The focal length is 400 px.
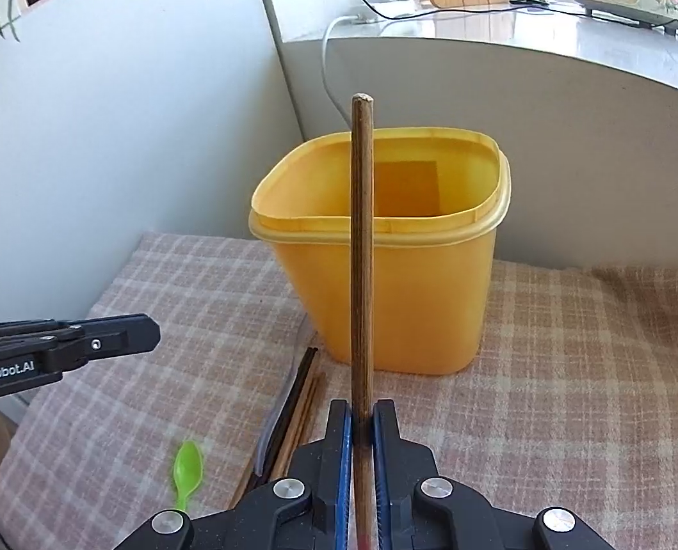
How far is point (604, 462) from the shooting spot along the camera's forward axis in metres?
0.180

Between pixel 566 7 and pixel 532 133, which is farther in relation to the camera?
pixel 566 7

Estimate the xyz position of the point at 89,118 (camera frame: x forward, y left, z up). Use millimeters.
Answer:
(371, 293, 190)

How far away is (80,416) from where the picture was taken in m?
0.299

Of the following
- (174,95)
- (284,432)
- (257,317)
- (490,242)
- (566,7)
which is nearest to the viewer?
(490,242)

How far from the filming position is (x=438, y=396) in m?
0.250

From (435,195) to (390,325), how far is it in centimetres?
10.0

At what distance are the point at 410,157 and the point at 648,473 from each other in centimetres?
26.0

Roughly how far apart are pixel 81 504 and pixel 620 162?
0.502 meters

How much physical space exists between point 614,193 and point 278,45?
0.466m

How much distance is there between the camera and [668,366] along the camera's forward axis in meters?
0.209

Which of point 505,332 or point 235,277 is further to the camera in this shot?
point 235,277

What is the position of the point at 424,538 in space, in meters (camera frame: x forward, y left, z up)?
(0.061, -0.016, -0.049)

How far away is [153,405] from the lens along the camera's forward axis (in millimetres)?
293

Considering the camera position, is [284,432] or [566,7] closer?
[284,432]

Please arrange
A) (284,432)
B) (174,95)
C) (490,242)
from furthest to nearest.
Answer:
(174,95) → (284,432) → (490,242)

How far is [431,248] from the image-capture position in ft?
0.571

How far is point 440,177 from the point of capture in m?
0.257

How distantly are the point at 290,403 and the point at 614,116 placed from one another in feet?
1.038

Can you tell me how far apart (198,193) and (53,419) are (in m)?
0.345

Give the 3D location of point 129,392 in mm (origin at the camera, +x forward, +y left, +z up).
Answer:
(308, 191, -101)

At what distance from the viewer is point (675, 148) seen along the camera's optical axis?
186mm

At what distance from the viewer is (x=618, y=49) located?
0.245 meters
